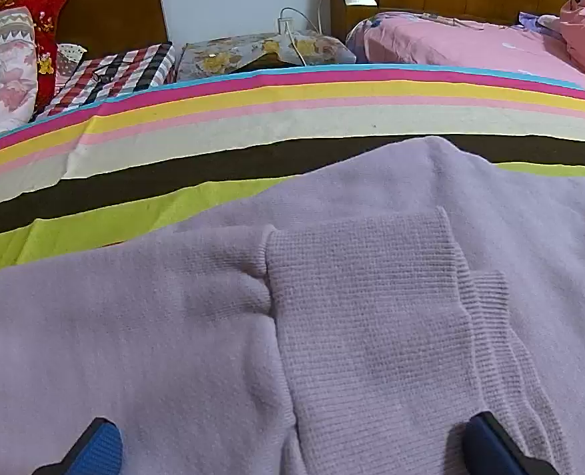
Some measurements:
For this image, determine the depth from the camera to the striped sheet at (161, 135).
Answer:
about 29.1 cm
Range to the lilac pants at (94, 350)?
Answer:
about 11.4 cm
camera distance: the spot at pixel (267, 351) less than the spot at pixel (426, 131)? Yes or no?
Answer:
yes
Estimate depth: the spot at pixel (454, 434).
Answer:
about 9.3 cm
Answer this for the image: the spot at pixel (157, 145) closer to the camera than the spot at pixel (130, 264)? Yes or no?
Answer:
no
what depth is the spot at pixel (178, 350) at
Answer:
about 11.3 cm
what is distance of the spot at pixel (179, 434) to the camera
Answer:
about 9.5 cm
